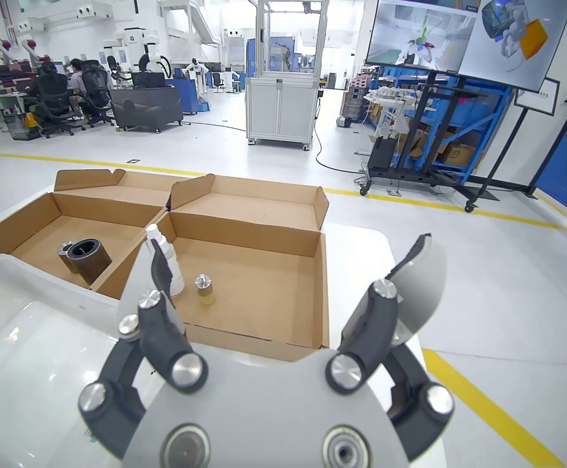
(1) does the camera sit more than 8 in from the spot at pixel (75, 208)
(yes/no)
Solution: yes
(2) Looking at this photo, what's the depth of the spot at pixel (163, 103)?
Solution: 115.1 in
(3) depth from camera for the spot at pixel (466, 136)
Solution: 79.1 in
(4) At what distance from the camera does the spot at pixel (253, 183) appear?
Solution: 24.4 in
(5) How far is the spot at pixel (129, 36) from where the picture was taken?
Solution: 97.5 in
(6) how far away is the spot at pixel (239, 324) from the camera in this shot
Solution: 12.8 in
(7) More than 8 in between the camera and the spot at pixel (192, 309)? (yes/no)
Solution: yes
